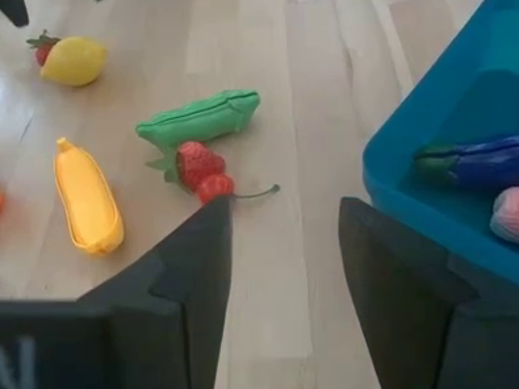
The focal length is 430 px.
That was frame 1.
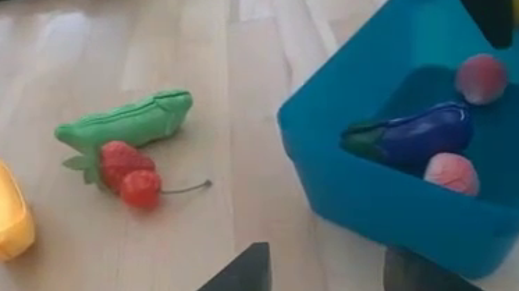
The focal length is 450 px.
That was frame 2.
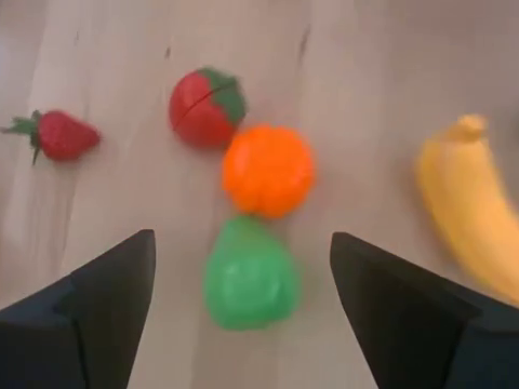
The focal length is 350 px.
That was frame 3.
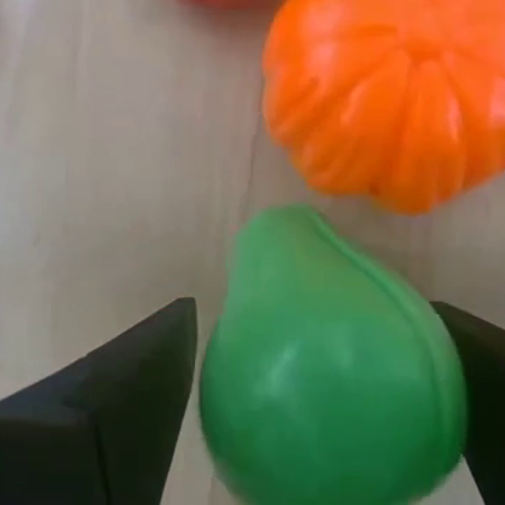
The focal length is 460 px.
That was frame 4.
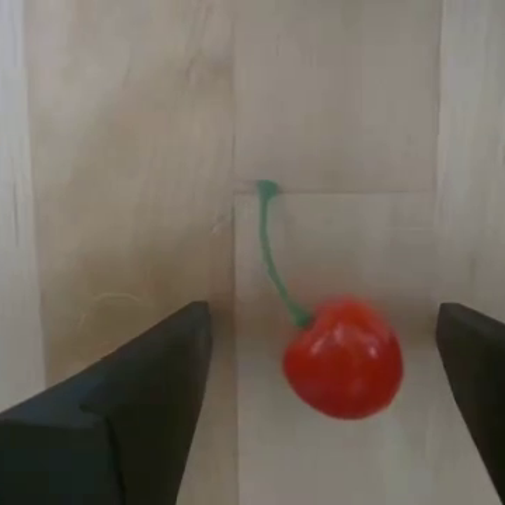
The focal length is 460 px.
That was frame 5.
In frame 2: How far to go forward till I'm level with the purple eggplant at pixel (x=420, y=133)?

Around 16.2 cm to go.

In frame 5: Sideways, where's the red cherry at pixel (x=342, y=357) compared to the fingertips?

0.4 cm to the right, more or less.

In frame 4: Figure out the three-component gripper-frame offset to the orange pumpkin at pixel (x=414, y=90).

About 1.2 cm to the right, 5.4 cm up and 2.0 cm back.

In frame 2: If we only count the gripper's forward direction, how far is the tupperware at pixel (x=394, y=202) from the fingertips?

Approx. 10.1 cm.

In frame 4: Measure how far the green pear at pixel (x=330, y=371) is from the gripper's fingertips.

My estimate: 3.5 cm.

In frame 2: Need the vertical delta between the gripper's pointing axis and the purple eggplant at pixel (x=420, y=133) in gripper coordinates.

A correction of 0.1 cm up.

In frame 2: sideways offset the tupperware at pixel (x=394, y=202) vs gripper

About 4.2 cm to the right.

